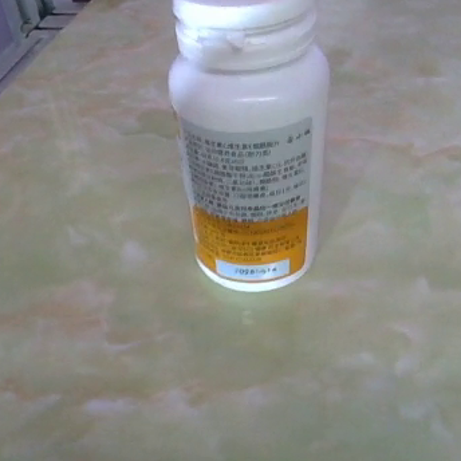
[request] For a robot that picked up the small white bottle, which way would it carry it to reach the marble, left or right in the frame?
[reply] left
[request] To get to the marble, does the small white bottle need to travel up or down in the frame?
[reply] down
